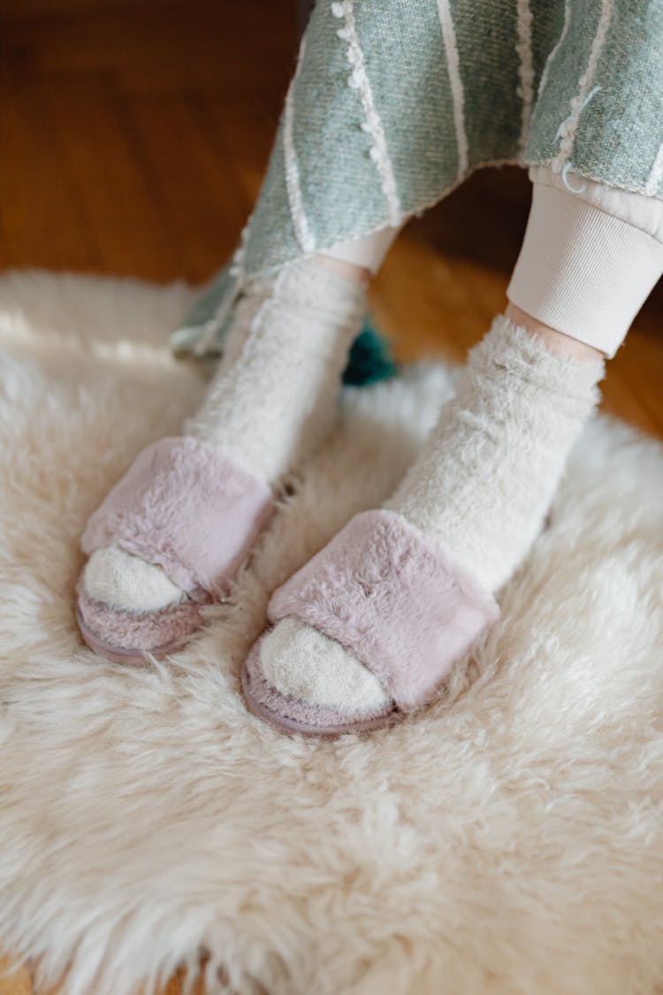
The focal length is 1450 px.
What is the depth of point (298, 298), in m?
0.945
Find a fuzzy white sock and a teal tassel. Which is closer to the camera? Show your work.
Fuzzy white sock: at (466, 490), depth ~ 86.9 cm
Teal tassel: at (369, 358), depth ~ 115.2 cm
Depths: 86.9 < 115.2
Answer: fuzzy white sock
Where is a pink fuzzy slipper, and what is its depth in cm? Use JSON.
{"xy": [375, 622], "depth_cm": 83.1}
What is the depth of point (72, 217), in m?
1.375
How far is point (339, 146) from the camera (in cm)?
90.9
